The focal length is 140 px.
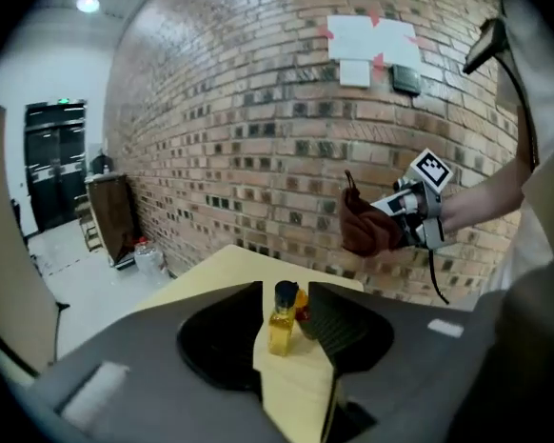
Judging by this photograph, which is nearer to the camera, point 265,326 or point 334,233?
point 265,326

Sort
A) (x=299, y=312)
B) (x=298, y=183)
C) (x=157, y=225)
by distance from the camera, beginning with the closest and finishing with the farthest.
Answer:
(x=299, y=312) → (x=298, y=183) → (x=157, y=225)

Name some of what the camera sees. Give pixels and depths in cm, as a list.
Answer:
- bottle (284,319): 21.3 cm

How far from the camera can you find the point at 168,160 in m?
0.736

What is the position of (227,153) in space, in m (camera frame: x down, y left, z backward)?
(-0.277, 0.204, -0.541)

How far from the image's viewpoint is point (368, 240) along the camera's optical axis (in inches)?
7.75

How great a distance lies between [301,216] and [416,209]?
0.355m

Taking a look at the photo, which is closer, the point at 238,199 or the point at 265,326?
the point at 265,326

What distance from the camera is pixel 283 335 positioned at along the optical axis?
0.220 metres

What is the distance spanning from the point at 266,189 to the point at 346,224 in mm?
366

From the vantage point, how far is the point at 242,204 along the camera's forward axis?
0.593 metres

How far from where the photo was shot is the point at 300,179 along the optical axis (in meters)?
0.457

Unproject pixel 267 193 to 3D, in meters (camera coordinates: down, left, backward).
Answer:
(-0.103, 0.034, -0.525)

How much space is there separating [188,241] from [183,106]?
82.6 cm

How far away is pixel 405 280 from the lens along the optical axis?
1.301 ft

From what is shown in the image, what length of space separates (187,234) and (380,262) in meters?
1.072

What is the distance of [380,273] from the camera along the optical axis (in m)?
0.435

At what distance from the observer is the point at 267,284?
47.0 centimetres
